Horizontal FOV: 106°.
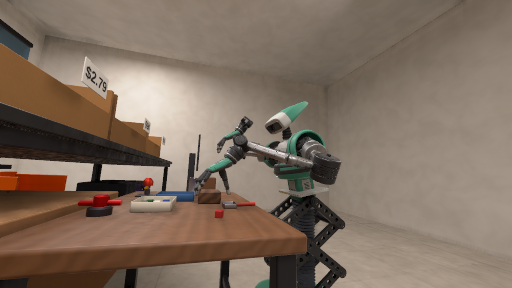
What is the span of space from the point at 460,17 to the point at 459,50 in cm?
54.1

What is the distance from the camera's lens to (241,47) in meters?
4.507

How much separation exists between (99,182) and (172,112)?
2.929 metres

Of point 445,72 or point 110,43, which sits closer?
point 445,72

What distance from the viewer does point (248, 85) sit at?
5.575 meters

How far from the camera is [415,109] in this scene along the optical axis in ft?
12.096

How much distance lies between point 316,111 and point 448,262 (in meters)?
4.527

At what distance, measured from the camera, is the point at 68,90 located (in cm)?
88.6

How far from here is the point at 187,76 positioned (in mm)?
5113

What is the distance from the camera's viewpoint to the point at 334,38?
409.3 centimetres

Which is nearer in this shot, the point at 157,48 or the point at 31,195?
the point at 31,195

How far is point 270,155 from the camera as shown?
74.1cm

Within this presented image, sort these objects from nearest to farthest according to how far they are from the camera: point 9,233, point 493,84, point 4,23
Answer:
point 9,233
point 493,84
point 4,23

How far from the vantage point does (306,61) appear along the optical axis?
4963 mm

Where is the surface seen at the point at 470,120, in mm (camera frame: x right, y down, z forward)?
(3202, -351, 2922)

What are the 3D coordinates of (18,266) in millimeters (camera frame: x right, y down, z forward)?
(-431, 222, 355)

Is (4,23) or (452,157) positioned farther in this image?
(4,23)

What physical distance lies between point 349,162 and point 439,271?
3.269 meters

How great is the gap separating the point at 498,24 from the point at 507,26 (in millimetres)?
115

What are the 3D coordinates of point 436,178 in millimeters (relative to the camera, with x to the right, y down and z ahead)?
(3022, 578, 3278)

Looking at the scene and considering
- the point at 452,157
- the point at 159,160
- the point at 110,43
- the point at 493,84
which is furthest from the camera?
the point at 110,43

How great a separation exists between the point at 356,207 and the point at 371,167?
109.4 cm

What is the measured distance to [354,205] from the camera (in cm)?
490.9
